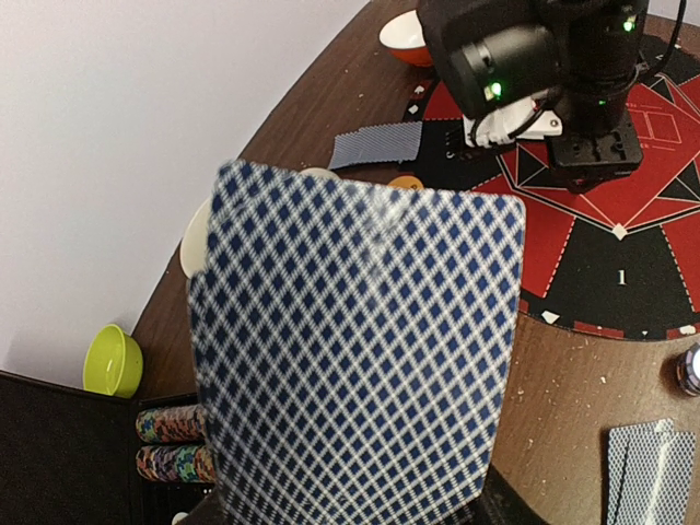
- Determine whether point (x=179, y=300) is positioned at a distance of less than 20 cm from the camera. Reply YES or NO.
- NO
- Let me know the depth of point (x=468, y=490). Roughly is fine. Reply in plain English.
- Approximately 6 cm.
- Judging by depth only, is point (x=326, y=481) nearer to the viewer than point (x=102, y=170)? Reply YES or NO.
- YES
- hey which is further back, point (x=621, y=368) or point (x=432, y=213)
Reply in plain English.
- Point (x=621, y=368) is farther.
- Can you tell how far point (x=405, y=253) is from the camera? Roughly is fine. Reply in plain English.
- Point (x=405, y=253) sits about 6 cm away.
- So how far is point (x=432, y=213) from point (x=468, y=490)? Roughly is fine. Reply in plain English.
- 6 cm
